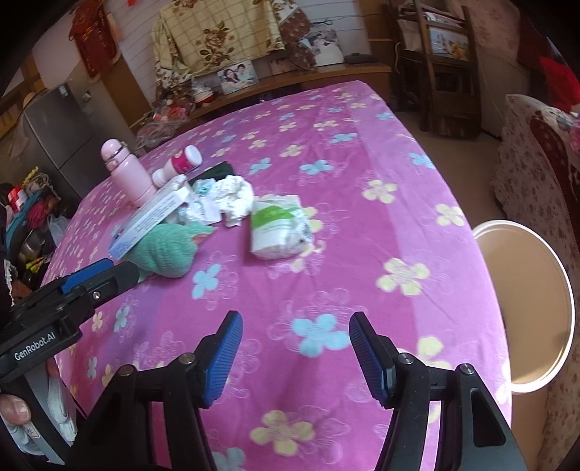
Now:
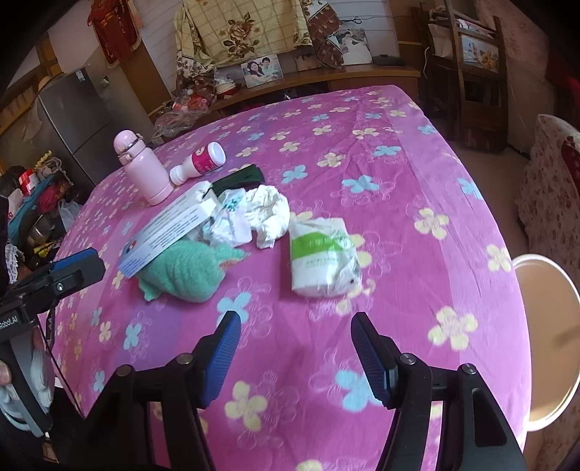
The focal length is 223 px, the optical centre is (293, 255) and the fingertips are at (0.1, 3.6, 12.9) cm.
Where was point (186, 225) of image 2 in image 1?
[165, 209]
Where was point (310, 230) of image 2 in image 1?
[268, 205]
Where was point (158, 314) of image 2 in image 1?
[144, 295]
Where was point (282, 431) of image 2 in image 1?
[247, 381]
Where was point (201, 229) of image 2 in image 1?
[178, 214]
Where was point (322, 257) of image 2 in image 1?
[276, 224]
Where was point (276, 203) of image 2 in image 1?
[241, 188]
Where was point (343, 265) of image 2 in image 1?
[293, 228]
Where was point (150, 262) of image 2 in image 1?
[135, 244]
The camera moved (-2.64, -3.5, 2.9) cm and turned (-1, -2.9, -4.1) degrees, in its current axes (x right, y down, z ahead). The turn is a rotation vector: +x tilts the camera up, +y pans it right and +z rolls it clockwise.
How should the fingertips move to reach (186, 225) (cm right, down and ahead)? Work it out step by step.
Same point in image 1: (165, 209)
Lens distortion: too large to triangulate
Depth ≈ 18.6 cm
Right of the camera ≈ -9.8 cm
Down from the camera ≈ -2.8 cm
Offset = (right, down, depth) − fingertips = (-9.8, -2.8, 18.6) − (0.1, 3.6, 12.9) = (-9.9, -6.4, 5.7) cm
Would closing now pinch that exact spot? no
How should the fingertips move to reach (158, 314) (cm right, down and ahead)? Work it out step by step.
Same point in image 1: (144, 295)
Lens distortion: too large to triangulate
Depth ≈ 21.7 cm
Right of the camera ≈ -15.5 cm
Down from the camera ≈ 6.8 cm
Offset = (right, down, depth) − fingertips = (-15.5, 6.8, 21.7) − (0.1, 3.6, 12.9) = (-15.6, 3.2, 8.8) cm
Would closing now pinch that exact spot? no
